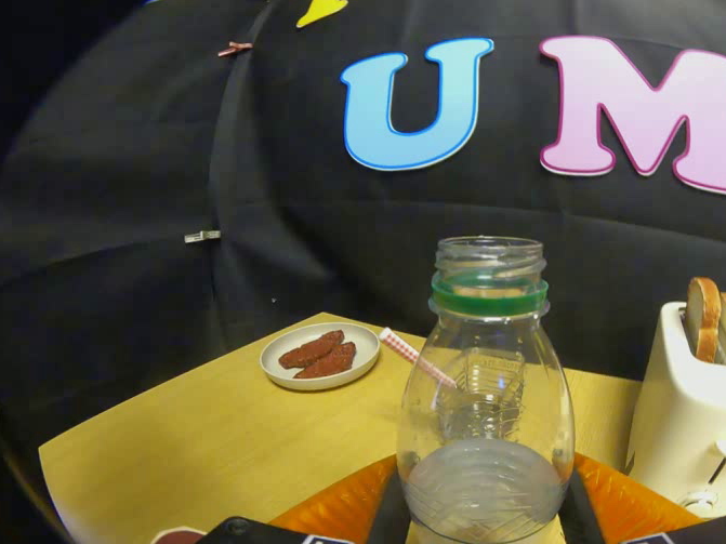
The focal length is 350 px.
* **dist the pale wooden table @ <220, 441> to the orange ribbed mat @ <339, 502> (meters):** 0.357
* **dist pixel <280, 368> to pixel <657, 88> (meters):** 0.770
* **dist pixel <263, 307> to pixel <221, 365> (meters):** 0.454
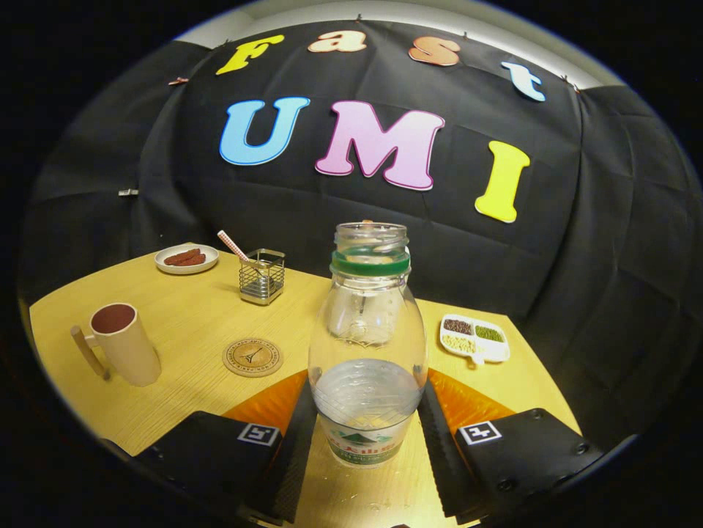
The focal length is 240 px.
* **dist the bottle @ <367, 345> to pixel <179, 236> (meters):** 1.073
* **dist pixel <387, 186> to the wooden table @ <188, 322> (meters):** 0.616
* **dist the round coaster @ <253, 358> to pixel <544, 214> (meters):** 0.896
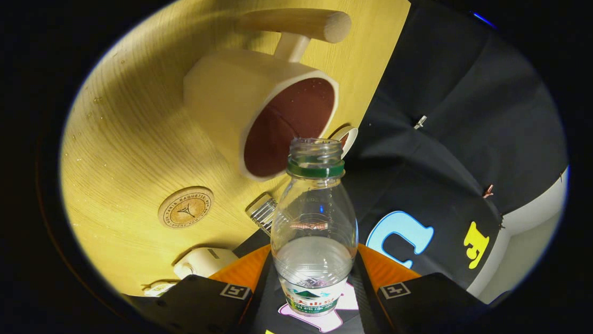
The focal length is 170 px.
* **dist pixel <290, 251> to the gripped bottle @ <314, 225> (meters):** 0.025
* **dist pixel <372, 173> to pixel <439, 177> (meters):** 0.451
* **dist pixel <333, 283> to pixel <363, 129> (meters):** 0.949
